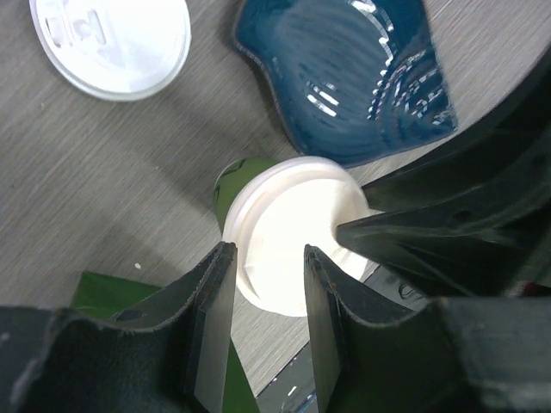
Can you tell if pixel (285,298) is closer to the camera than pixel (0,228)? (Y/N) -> Y
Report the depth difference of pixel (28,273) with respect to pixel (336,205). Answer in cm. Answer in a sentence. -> Depth difference is 6.5 centimetres.
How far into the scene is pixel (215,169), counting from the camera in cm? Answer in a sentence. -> That's 27.2 centimetres.
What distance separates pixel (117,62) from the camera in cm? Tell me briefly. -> About 20.4 centimetres from the camera.
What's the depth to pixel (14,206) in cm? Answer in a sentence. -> That's 23.1 centimetres.
